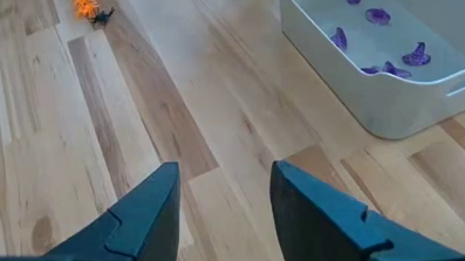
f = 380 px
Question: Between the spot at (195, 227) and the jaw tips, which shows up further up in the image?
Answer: the jaw tips

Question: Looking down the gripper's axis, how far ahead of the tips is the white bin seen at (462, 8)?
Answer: around 9.8 inches

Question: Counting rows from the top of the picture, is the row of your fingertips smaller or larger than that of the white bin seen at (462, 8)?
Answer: larger

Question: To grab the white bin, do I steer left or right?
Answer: right

